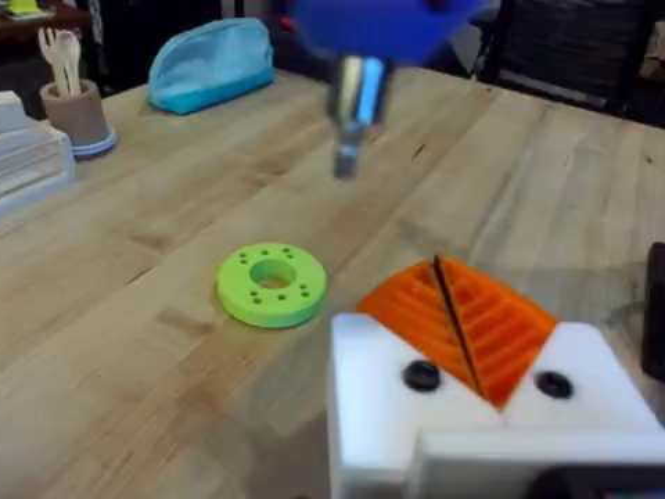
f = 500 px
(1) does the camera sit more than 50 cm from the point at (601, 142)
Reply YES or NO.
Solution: YES
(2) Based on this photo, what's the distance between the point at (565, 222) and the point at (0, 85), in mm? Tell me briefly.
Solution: The distance from the point at (565, 222) to the point at (0, 85) is 2308 mm.
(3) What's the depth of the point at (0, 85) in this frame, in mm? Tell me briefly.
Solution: The point at (0, 85) sits 2048 mm from the camera.
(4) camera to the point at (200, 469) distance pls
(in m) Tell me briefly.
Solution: Measured from the camera, the point at (200, 469) is 0.290 m away.
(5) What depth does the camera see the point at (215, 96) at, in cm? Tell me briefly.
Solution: The point at (215, 96) appears at a camera distance of 70.3 cm.
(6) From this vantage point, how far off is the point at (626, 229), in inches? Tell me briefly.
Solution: The camera sees the point at (626, 229) at a depth of 22.3 in.
